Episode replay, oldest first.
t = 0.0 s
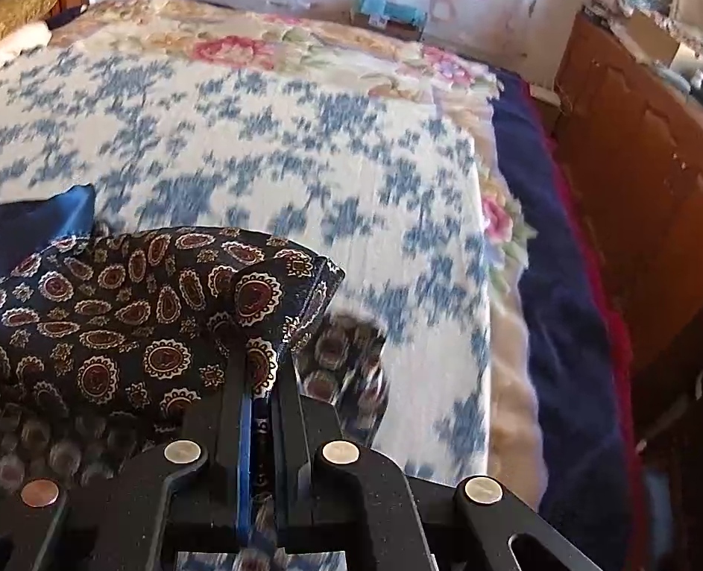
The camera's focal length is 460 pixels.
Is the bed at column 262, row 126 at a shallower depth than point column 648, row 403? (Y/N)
Y

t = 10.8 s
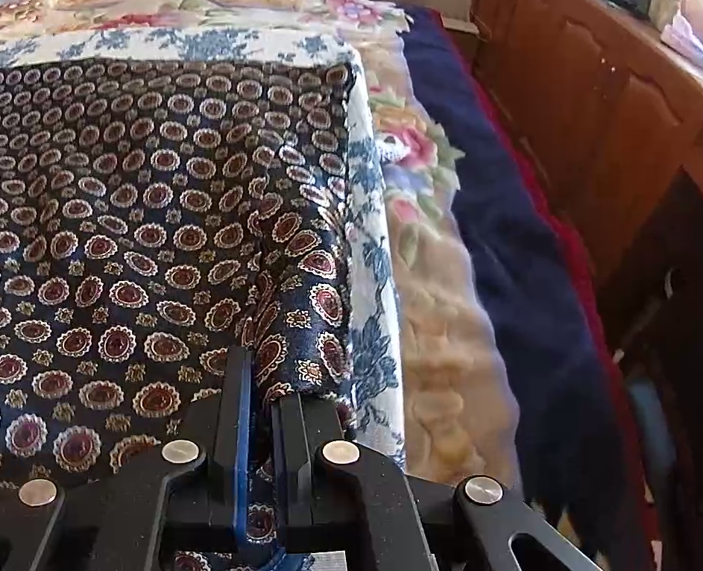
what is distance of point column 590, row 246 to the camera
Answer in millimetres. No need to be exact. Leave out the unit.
1282

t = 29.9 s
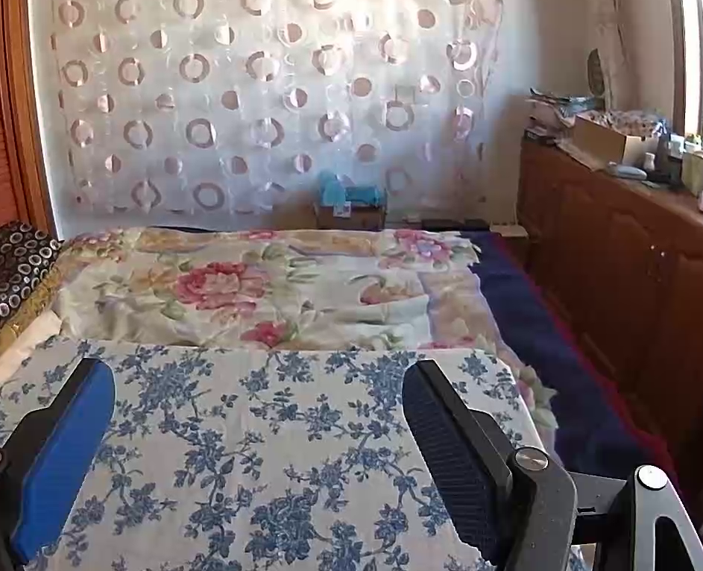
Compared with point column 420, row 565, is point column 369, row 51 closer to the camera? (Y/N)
N

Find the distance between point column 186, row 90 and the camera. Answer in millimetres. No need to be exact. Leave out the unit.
1921

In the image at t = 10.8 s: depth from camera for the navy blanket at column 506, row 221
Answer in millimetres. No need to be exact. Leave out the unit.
693

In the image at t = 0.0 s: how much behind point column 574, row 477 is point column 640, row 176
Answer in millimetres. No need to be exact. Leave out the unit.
808

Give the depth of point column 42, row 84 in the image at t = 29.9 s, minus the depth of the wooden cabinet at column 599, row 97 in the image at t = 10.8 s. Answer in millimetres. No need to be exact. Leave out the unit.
600

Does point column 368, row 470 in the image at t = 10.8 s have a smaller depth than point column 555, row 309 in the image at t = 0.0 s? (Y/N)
Y

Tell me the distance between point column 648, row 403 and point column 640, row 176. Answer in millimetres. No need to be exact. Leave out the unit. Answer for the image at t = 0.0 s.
714

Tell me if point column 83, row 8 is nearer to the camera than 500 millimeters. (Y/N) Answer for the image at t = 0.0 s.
N

